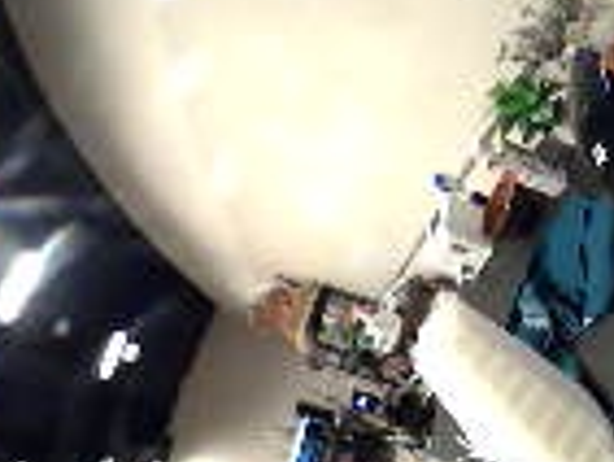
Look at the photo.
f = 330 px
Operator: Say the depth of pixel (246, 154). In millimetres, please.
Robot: Estimated at 1651 millimetres.
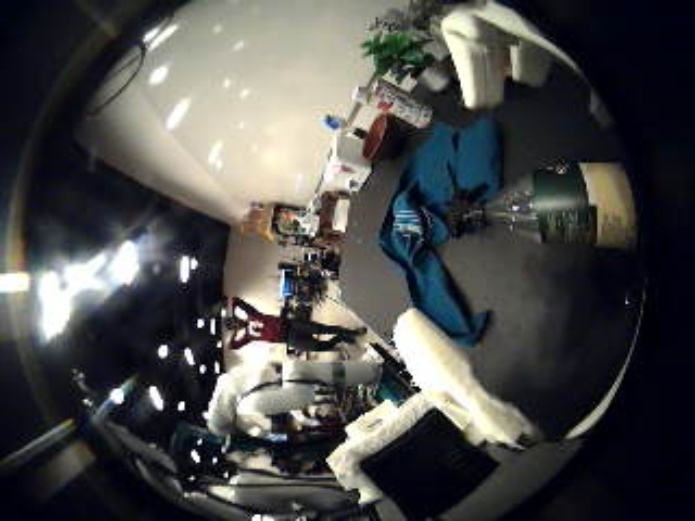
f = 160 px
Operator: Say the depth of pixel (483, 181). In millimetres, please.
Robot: Estimated at 194 millimetres.
